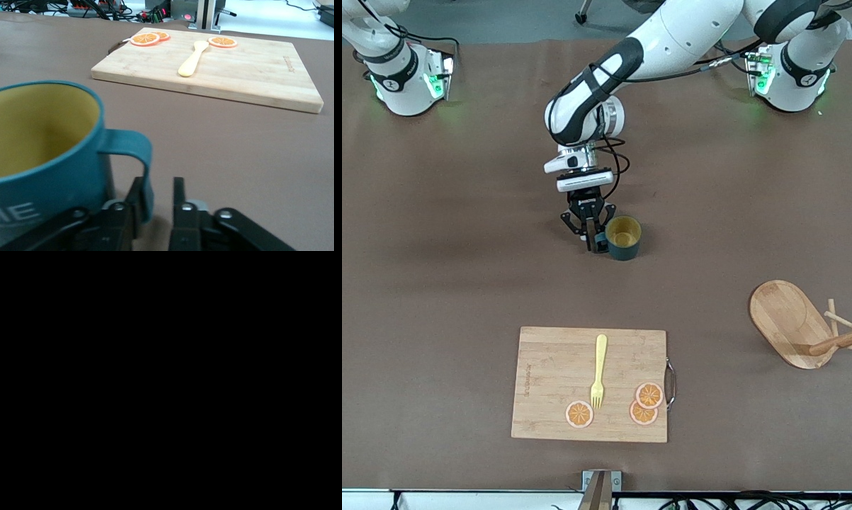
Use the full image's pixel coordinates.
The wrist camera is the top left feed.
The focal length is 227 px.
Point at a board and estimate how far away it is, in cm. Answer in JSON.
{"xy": [218, 67], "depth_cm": 36.0}
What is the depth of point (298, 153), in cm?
23.5
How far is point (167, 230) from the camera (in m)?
0.17
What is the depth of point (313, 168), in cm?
22.0
